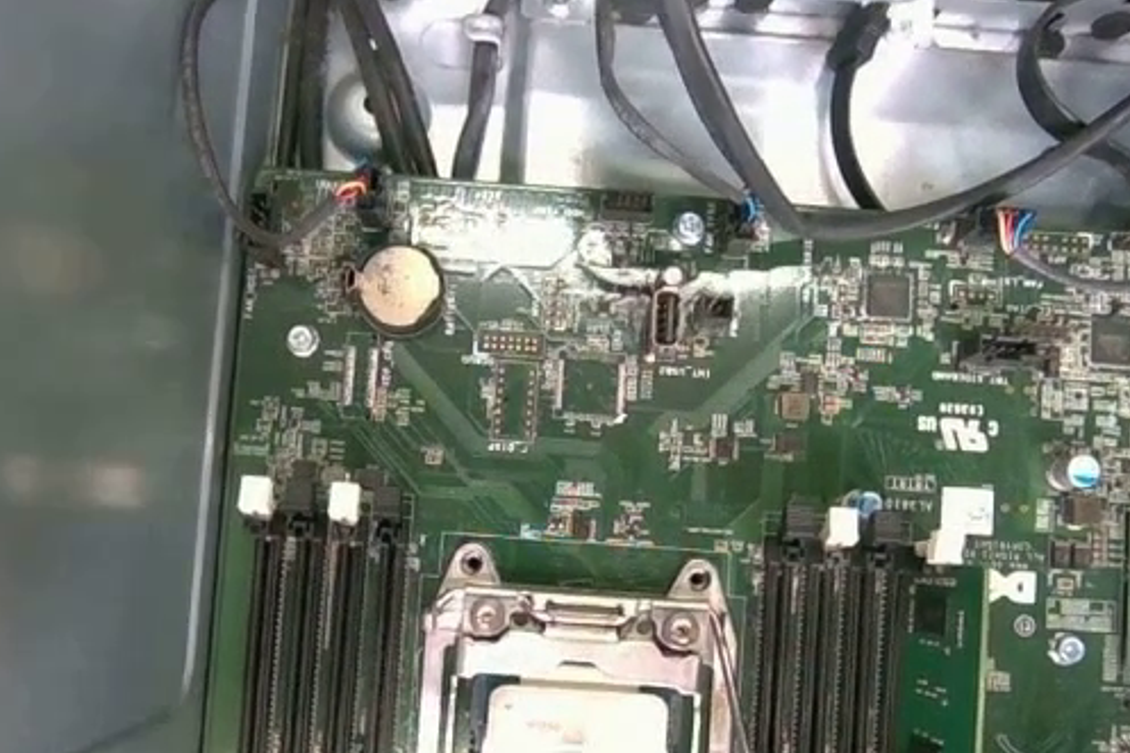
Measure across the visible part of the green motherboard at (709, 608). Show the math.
Physical size ≈ 22.3 cm
Opposite edges: (220, 577), (1121, 635)
Size in the image = √((1121 - 220)² + (635 - 577)²) = 903 px
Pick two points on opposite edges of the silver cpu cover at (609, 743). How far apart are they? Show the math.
Physical size ≈ 7.5 cm
Opposite edges: (420, 731), (731, 751)
Size in the image = √((731 - 420)² + (751 - 731)²) = 312 px
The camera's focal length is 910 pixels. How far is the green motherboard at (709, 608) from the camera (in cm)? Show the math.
Depth = focal length · physical size / size in the image = 910 · 22.3 / 903 = 22.5 cm
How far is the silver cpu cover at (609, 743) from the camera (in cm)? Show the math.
Depth = focal length · physical size / size in the image = 910 · 7.5 / 312 = 21.9 cm
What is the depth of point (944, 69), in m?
0.245
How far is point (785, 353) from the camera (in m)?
0.226
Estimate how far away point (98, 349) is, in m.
0.162
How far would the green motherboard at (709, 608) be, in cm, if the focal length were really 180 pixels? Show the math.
Depth = focal length · physical size / size in the image = 180 · 22.3 / 903 = 4.4 cm
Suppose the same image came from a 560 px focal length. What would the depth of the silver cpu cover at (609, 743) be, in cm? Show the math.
Depth = focal length · physical size / size in the image = 560 · 7.5 / 312 = 13.5 cm
